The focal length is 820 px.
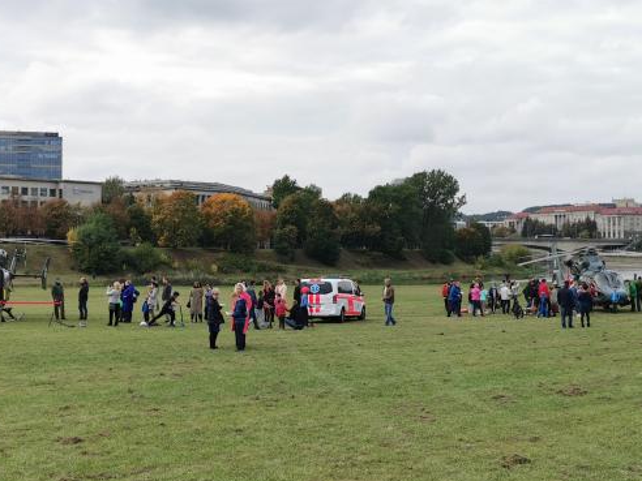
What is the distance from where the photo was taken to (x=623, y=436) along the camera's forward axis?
11729 mm

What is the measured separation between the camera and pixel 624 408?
1361 centimetres

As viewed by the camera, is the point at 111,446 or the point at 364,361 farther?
the point at 364,361

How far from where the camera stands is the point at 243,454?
10.5 metres

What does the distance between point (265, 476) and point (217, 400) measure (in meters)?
4.81

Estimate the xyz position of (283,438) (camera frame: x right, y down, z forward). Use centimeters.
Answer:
(-52, 273, 1137)

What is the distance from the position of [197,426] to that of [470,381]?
6374mm

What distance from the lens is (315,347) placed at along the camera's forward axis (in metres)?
22.8

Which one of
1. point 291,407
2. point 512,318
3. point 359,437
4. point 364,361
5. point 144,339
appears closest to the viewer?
point 359,437

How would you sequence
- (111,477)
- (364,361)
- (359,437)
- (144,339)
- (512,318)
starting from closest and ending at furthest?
1. (111,477)
2. (359,437)
3. (364,361)
4. (144,339)
5. (512,318)

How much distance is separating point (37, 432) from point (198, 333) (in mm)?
15500

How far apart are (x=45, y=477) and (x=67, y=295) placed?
5047 centimetres

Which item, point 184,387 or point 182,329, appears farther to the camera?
point 182,329

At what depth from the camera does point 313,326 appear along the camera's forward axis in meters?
30.5

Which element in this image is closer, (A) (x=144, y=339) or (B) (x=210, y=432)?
(B) (x=210, y=432)

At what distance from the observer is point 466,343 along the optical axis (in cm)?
2353

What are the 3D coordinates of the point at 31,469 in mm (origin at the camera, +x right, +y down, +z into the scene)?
(-3430, 2728, 9651)

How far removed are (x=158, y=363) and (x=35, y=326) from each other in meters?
12.5

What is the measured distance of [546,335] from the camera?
85.4 ft

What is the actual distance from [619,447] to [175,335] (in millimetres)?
17143

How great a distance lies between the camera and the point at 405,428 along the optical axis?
12.1 metres

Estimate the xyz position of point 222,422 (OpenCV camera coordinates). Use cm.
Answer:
(-148, 274, 1233)

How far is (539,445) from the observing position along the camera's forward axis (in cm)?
1121
